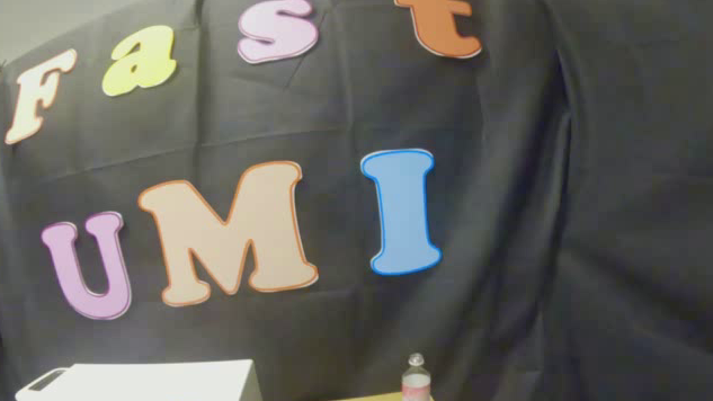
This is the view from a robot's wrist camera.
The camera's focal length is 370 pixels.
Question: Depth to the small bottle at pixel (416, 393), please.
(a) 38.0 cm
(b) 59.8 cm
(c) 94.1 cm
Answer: b

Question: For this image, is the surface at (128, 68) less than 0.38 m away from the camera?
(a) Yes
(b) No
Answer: b

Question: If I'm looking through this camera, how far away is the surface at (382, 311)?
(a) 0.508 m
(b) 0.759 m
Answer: b

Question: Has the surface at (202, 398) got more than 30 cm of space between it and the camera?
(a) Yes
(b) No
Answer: a

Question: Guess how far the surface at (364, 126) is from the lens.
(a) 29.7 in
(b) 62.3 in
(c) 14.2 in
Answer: a

